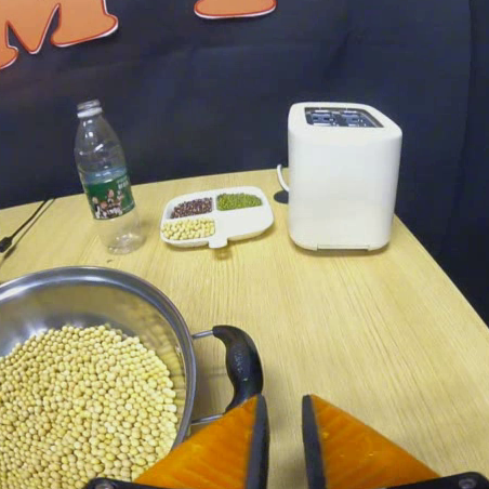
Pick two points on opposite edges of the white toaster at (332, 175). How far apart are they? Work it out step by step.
Real size ≈ 11.1 cm
Edges: (289, 175), (397, 177)
Apparent size = √((397 − 289)² + (177 − 175)²) = 108 px
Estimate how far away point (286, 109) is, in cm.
65.2
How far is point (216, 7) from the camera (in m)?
0.50
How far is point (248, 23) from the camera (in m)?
0.54
